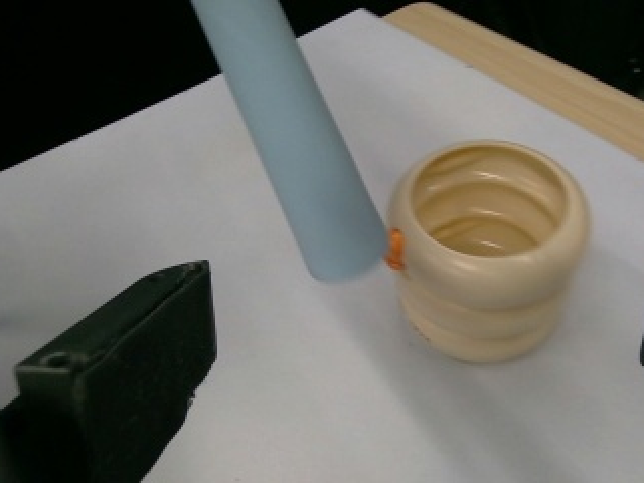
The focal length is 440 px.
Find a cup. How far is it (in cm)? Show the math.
Pixel: (490, 210)
Opposite edges: (441, 351), (517, 145)
Span in pixels = √((517 − 441)² + (351 − 145)²) = 220 px
Physical span ≈ 12.4 cm
Distance = focal length × physical span / span in pixels = 440 × 12.4 / 220 = 24.8 cm
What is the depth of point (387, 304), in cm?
30.0
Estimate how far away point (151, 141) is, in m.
0.45
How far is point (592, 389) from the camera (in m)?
0.25
